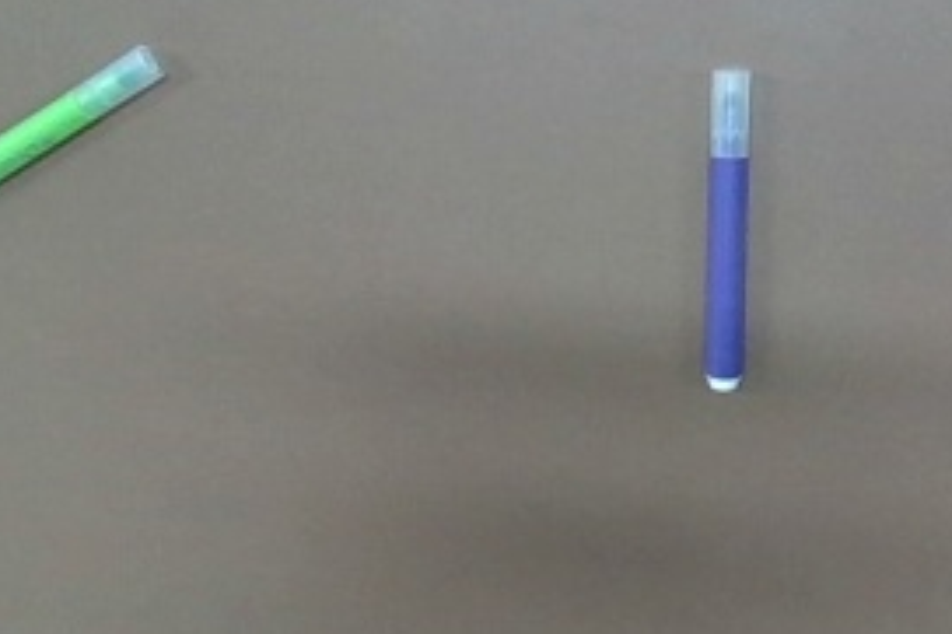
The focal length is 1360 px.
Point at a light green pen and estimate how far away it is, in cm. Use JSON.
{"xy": [117, 82], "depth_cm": 57.2}
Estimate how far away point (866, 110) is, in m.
0.553
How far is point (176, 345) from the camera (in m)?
0.592
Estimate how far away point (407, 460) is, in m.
0.592
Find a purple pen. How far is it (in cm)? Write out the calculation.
Location: (729, 82)
Endpoints: (722, 390), (731, 68)
Apparent size = sqrt((731 - 722)**2 + (390 - 68)**2) = 322 px
Physical size ~ 13.3 cm
Depth = focal length * physical size / apparent size = 1360 * 13.3 / 322 = 56.2 cm
